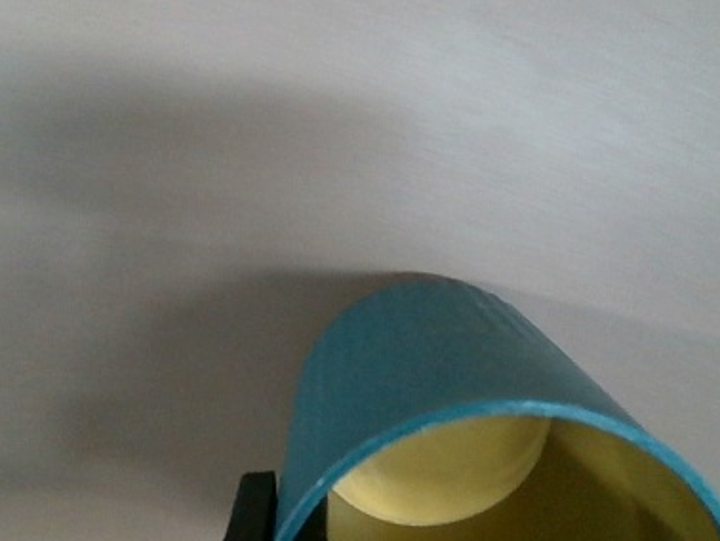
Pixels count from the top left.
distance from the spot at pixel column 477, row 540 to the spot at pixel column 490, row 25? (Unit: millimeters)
~145 millimeters

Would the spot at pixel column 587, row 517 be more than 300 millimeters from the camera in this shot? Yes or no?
no

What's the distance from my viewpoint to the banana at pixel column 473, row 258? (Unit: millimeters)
banana not found

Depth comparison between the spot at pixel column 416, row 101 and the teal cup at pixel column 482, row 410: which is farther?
the spot at pixel column 416, row 101

